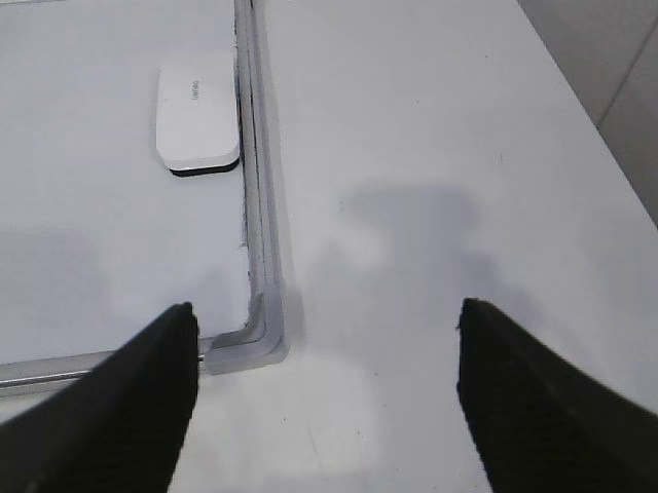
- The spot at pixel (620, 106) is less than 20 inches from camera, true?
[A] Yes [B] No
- [B]
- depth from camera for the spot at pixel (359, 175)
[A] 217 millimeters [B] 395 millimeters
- [B]
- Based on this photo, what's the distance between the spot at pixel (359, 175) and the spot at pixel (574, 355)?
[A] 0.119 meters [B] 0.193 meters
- [B]
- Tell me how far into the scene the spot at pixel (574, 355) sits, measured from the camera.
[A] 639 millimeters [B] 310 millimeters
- [B]
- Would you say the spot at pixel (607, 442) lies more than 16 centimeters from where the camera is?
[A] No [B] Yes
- [A]
